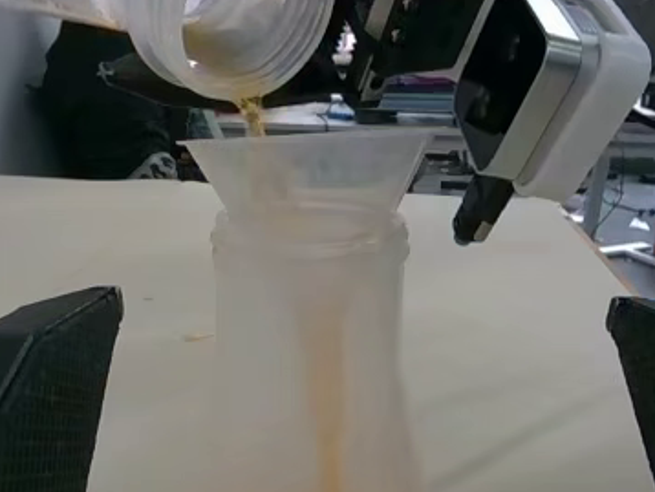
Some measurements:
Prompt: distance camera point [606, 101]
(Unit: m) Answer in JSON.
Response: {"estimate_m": 0.165}

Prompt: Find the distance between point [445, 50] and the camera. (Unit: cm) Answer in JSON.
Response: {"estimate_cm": 20.9}

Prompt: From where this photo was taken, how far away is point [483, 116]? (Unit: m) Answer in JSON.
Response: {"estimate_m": 0.194}

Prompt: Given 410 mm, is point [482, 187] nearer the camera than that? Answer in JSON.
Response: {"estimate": true}

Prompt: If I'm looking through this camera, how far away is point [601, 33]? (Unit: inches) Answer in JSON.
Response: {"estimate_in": 6.5}

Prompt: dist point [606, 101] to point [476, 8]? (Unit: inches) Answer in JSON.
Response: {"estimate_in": 2.1}

